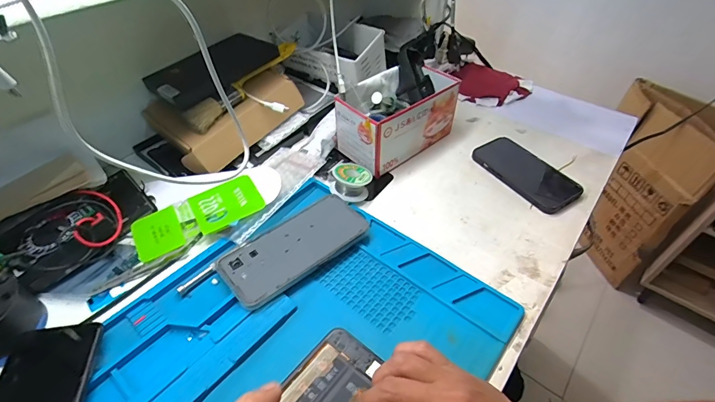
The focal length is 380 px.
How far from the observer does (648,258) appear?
44.72 inches

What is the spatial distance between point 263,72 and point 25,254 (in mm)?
383

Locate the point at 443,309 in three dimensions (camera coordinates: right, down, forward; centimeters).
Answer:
(9.1, 11.5, 40.2)

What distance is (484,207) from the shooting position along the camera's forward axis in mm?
513

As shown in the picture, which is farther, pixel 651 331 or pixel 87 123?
pixel 651 331

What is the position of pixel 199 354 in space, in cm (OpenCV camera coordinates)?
(-15.1, 14.7, 36.2)

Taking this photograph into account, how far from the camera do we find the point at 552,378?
1062 millimetres

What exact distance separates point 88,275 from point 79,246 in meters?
0.042

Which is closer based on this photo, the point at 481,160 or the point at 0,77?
the point at 0,77

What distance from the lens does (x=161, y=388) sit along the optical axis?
0.340 meters

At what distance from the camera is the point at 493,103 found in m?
0.698

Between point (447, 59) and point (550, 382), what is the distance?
91.7 cm

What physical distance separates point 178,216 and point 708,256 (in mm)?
1320

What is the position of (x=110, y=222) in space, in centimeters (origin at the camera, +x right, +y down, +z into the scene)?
(-28.2, 2.4, 43.1)

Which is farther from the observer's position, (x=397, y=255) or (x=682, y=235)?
(x=682, y=235)

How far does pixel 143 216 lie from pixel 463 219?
0.414m

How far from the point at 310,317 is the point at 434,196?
247mm

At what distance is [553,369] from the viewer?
1078mm

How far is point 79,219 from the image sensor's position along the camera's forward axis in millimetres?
423

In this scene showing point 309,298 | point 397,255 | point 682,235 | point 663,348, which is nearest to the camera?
point 309,298

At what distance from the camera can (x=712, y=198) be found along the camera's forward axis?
0.935m

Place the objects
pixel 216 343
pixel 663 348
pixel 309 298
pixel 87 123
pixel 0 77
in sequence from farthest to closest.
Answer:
pixel 663 348, pixel 87 123, pixel 309 298, pixel 216 343, pixel 0 77

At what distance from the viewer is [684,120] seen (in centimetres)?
94.4
